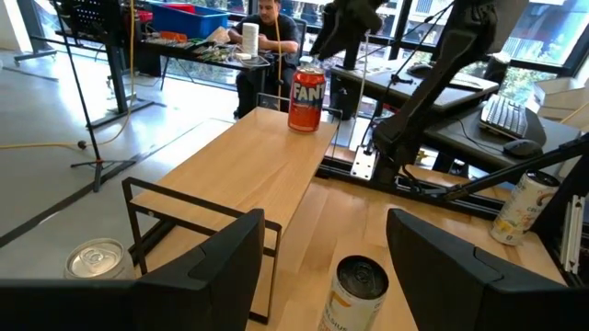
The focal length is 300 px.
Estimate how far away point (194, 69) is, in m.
3.669
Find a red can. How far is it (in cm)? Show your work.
Pixel: (307, 92)
Opposite edges: (302, 130), (311, 67)
Size in pixels = sqrt((311 - 302)^2 + (130 - 67)^2) = 64 px
Actual size ≈ 12.3 cm
Depth = focal length * actual size / size in pixels = 300 * 12.3 / 64 = 57.7 cm
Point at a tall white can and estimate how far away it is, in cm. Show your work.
Pixel: (361, 279)
Opposite edges: (329, 290), (381, 305)
Size in pixels = sqrt((381 - 329)^2 + (305 - 290)^2) = 54 px
Actual size ≈ 5.3 cm
Depth = focal length * actual size / size in pixels = 300 * 5.3 / 54 = 29.4 cm
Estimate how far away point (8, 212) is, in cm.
162.3
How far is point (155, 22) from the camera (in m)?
2.304
